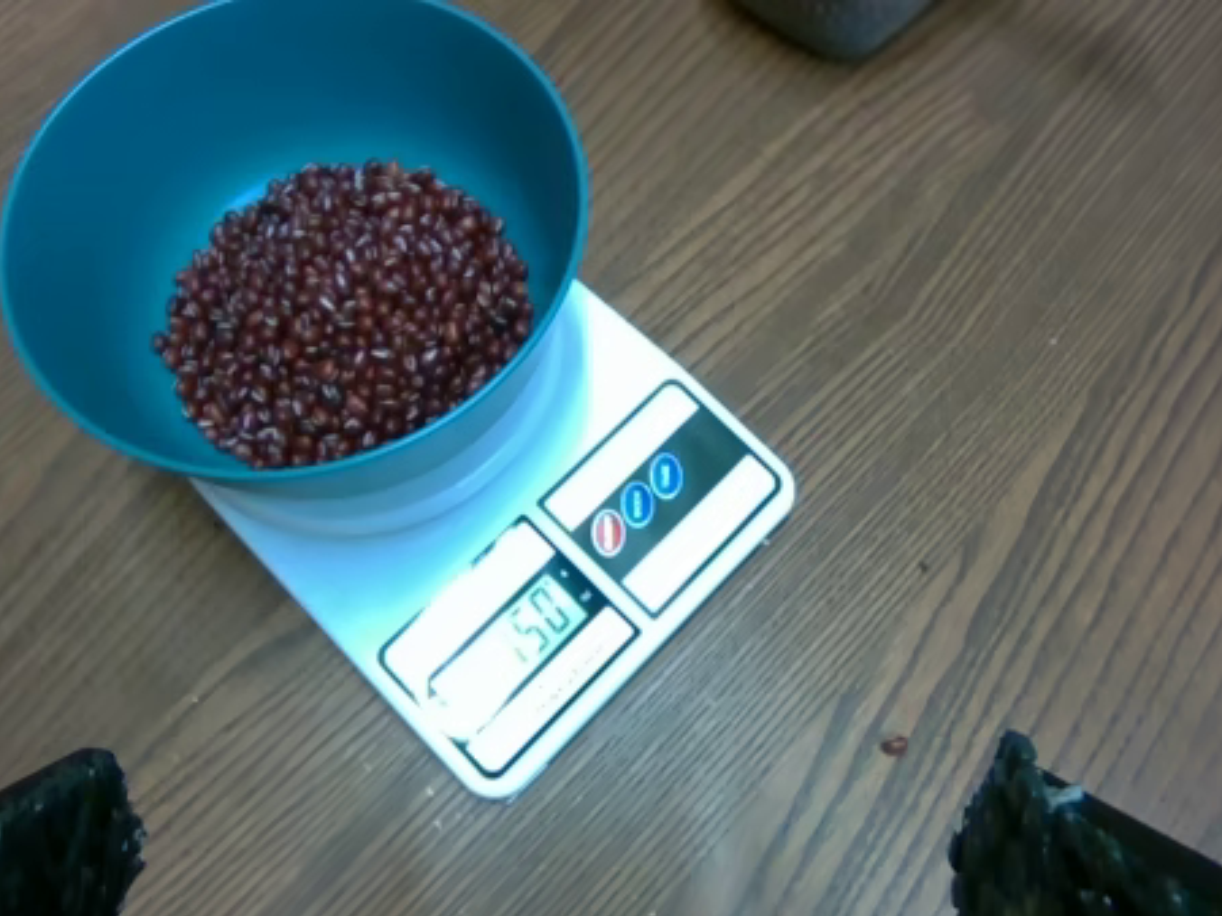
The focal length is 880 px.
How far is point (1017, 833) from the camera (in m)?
0.088
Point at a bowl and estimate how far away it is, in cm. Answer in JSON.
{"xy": [256, 90], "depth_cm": 29.6}
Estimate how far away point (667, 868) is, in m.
0.278
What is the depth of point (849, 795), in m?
0.285
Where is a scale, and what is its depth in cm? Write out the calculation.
Pixel: (497, 581)
Edge pixels: (344, 649), (667, 356)
Span in pixels = √((667 - 344)² + (649 - 356)²) = 436 px
Actual span ≈ 15.0 cm
Depth = focal length · actual span / span in pixels = 880 · 15.0 / 436 = 30.3 cm
